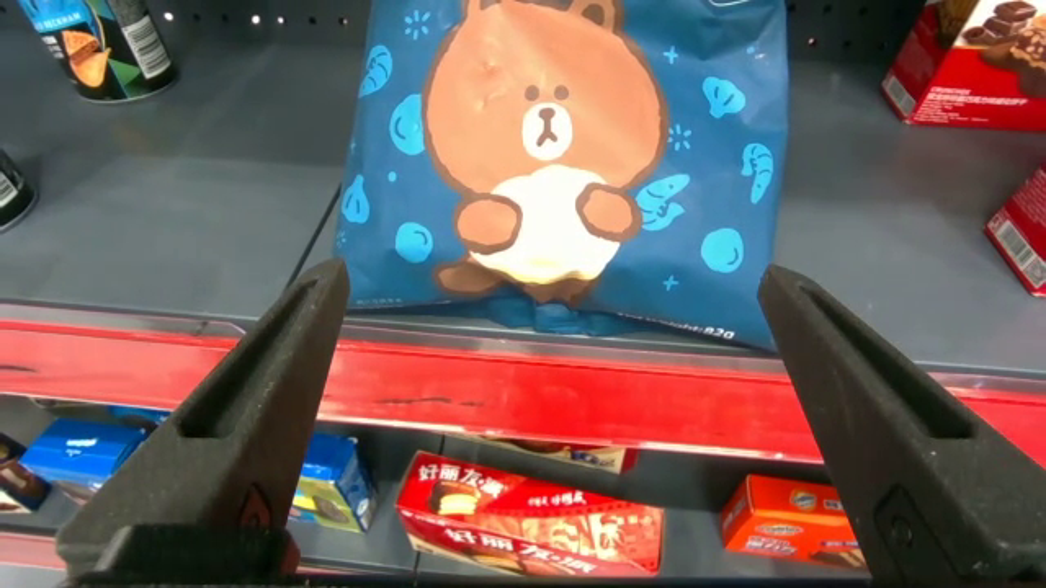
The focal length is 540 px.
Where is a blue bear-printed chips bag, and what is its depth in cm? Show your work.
Location: (561, 185)
Edges: (354, 143), (780, 174)
Size in pixels = sqrt((780 - 354)^2 + (174 - 143)^2) = 427 px
Actual size ≈ 16.3 cm
Depth = focal length * actual size / size in pixels = 540 * 16.3 / 427 = 20.6 cm
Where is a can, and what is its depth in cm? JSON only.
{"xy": [100, 33], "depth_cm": 34.9}
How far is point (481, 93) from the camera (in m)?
0.186
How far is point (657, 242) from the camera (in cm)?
19.5
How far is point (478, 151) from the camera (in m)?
0.190
